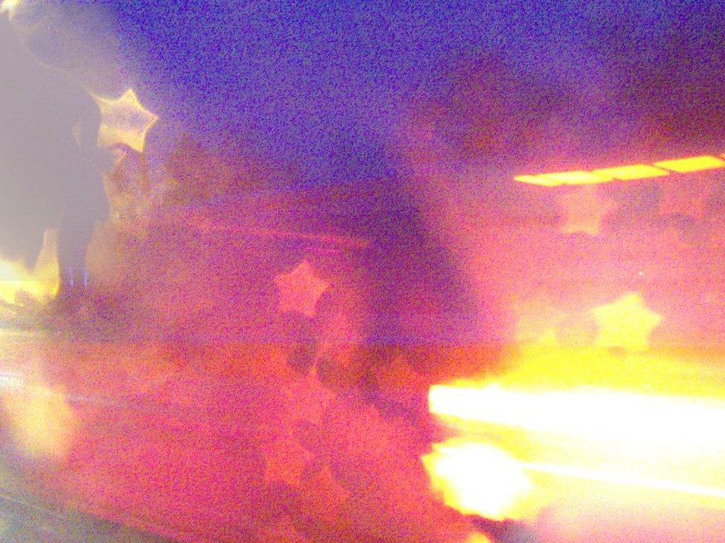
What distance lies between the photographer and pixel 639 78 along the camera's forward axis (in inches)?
90.6

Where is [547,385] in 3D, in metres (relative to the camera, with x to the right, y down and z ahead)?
(0.58, 0.35, 2.46)

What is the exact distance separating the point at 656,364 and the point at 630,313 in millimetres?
166

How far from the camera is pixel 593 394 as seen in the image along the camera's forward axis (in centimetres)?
236

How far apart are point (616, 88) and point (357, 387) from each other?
1381 mm

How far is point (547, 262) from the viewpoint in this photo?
256 centimetres

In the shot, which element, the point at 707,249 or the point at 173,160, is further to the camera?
the point at 173,160

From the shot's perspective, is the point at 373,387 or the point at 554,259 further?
the point at 373,387

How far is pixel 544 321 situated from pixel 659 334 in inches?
14.0

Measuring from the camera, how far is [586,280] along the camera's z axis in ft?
7.99

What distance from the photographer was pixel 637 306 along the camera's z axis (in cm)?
233

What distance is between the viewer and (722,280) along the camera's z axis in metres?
2.17

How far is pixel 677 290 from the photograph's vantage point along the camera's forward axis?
227 centimetres

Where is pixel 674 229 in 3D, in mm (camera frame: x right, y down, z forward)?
(929, -121, 2315)

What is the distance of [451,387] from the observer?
270cm

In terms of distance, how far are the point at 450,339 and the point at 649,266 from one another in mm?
702

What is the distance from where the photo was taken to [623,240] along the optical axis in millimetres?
2404

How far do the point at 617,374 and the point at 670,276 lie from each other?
320 mm

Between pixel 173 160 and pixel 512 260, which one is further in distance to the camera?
pixel 173 160

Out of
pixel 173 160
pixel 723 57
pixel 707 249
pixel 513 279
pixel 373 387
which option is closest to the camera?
pixel 723 57

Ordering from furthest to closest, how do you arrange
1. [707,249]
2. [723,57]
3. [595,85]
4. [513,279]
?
[513,279], [595,85], [707,249], [723,57]

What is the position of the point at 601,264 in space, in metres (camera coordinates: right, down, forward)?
(0.74, -0.02, 2.42)

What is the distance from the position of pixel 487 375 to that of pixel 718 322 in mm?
748
